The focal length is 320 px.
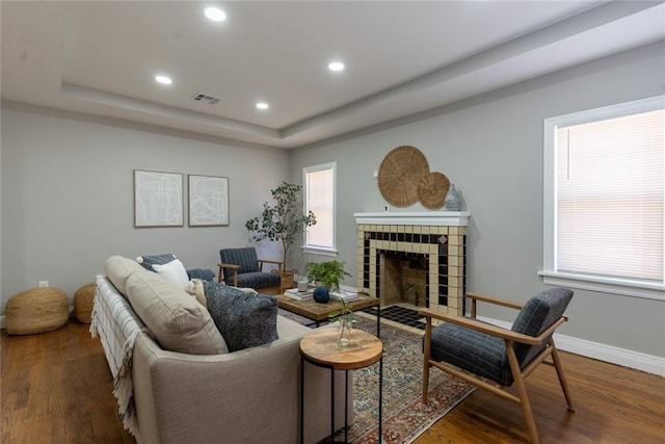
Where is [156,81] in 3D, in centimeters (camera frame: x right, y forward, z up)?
(-195, 350, 155)

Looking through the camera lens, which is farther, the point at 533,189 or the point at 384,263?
the point at 384,263

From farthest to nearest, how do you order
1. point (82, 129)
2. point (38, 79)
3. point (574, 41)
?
point (82, 129), point (38, 79), point (574, 41)

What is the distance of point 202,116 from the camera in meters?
4.59

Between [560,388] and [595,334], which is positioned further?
[595,334]

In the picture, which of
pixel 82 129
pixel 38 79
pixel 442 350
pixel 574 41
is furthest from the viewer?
pixel 82 129

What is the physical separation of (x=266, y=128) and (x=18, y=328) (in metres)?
4.02

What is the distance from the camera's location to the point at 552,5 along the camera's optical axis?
7.53 feet

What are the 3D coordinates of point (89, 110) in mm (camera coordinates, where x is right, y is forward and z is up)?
(-3069, 4004, 1406)

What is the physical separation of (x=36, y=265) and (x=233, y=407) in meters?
3.97

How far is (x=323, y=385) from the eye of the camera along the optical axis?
68.4 inches

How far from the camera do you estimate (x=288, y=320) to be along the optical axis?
2137 mm

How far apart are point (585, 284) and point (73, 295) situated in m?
5.76

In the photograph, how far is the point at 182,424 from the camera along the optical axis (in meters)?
1.28

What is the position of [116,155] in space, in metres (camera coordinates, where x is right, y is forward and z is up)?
(-2.98, 4.38, 0.92)

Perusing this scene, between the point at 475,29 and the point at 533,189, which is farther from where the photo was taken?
the point at 533,189

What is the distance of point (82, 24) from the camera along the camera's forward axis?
2.46 m

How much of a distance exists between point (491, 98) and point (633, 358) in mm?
2737

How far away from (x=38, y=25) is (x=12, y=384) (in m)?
2.66

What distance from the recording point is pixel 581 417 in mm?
2029

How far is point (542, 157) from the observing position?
122 inches

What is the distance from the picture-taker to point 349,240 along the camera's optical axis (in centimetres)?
516

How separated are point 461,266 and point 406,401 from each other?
191 centimetres
